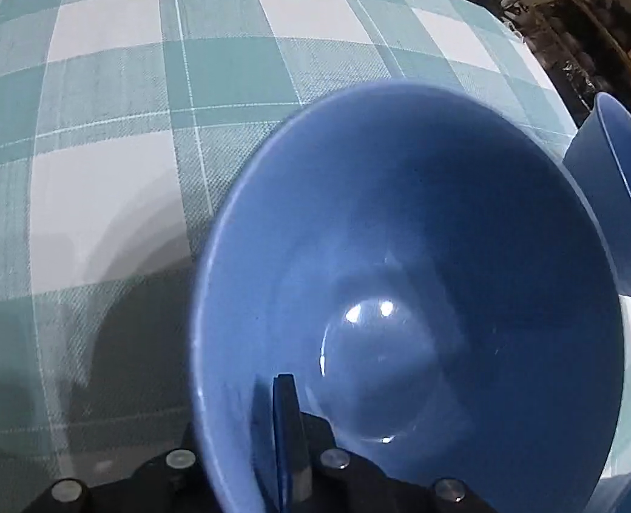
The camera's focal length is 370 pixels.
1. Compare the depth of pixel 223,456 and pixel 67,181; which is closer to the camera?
pixel 223,456
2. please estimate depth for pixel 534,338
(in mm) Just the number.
148
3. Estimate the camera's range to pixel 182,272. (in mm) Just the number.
154
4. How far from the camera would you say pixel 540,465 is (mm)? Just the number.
115
